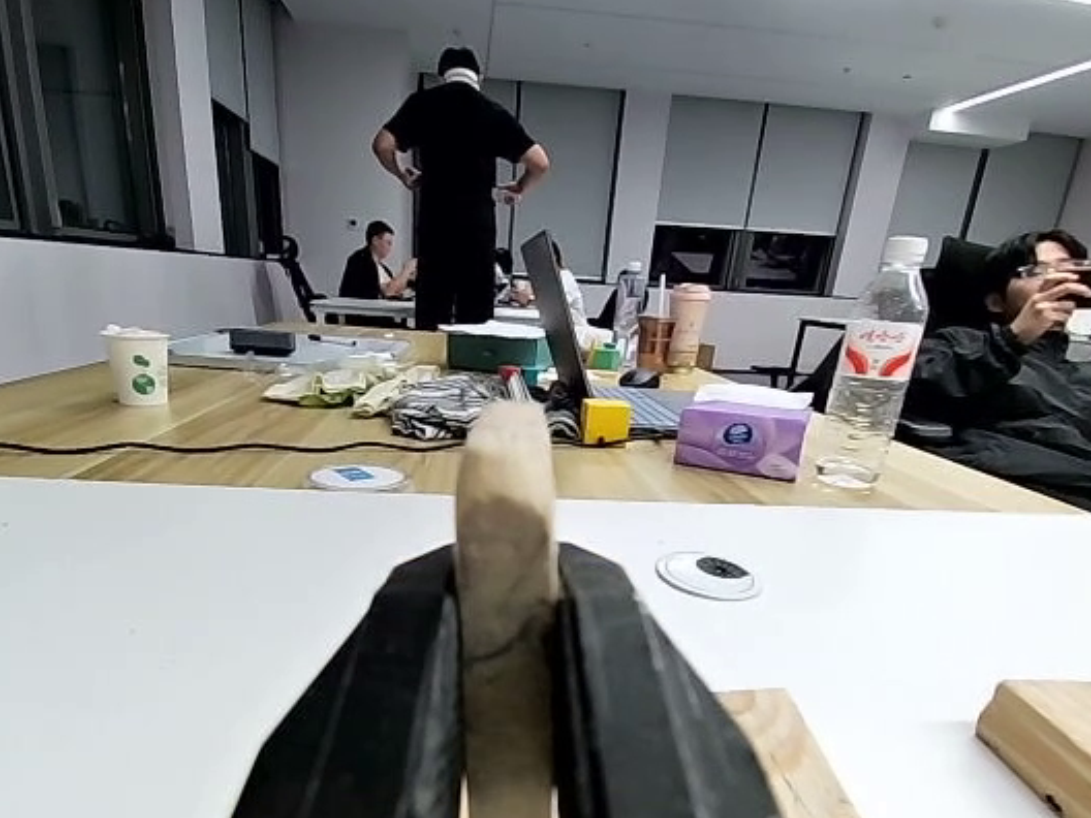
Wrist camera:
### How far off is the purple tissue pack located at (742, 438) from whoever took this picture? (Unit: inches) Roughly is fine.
21

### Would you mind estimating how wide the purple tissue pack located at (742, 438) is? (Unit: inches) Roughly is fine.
2

